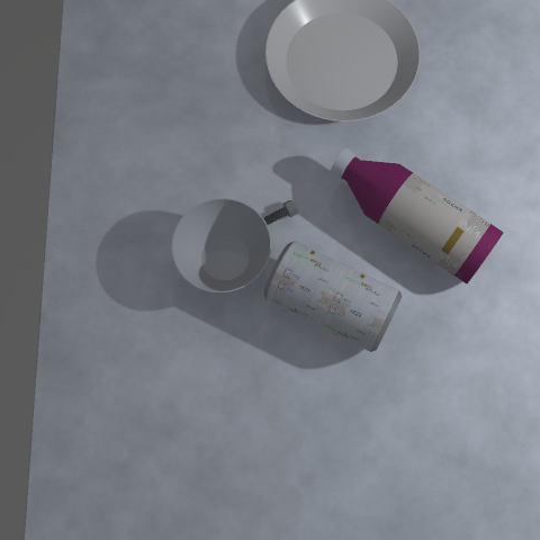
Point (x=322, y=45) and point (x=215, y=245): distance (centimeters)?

26 cm.

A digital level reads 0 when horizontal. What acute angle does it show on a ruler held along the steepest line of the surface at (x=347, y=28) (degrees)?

0 deg.

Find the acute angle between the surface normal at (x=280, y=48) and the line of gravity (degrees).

39 deg.

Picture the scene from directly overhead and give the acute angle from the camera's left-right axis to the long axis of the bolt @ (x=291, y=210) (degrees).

28 deg.

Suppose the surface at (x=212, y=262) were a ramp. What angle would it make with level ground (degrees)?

0 deg.

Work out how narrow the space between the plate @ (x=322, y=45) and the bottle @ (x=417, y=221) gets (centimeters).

4 cm.

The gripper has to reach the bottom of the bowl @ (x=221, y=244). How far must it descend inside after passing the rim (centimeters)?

4 cm.

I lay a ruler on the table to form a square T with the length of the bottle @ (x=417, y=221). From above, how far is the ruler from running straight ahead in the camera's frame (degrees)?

37 deg.

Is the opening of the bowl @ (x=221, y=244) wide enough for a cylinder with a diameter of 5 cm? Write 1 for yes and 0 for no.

1

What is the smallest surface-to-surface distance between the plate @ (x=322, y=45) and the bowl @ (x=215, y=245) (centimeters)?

13 cm.

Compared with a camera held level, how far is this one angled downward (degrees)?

73 deg.

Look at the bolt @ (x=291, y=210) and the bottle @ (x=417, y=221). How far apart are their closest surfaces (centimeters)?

5 cm.

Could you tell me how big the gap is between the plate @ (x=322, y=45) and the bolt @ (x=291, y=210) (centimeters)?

10 cm.

